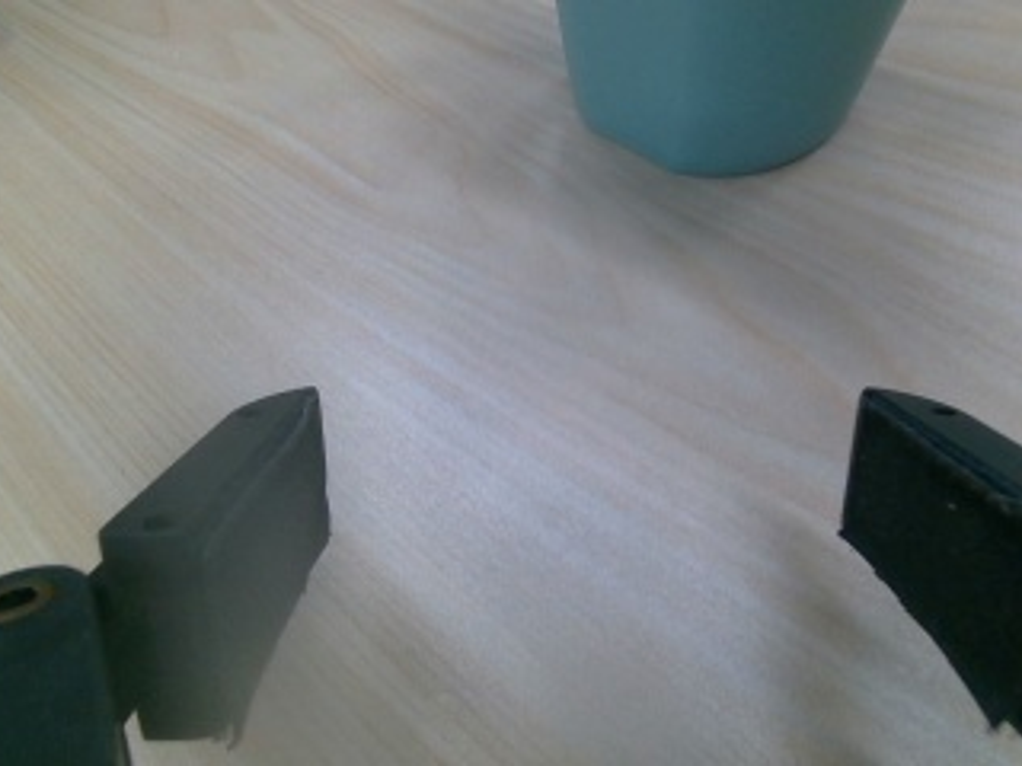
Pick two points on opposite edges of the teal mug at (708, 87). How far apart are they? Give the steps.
Physical size ~ 6.4 cm
Edges: (576, 87), (860, 87)
Size in the image = 860 - 576 = 284 px
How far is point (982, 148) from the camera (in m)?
0.16
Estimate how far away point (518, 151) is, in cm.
17.6
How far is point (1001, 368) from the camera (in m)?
0.13
